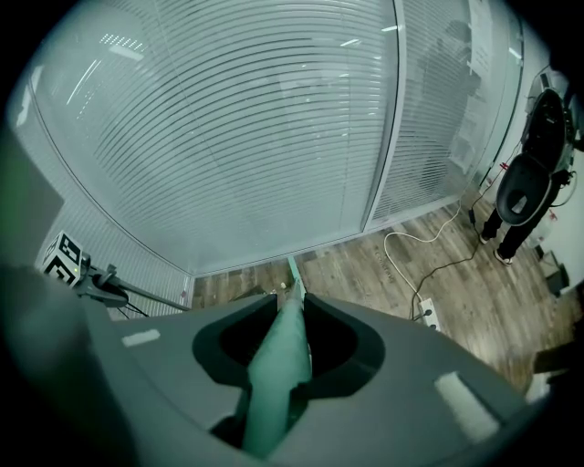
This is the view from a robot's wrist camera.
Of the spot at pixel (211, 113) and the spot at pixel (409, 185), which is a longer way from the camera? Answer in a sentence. The spot at pixel (409, 185) is the farther one.
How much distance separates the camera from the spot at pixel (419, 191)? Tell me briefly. Around 69.2 centimeters.
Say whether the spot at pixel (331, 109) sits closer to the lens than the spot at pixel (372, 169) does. yes
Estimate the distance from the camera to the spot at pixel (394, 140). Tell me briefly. Around 38.6 centimeters.
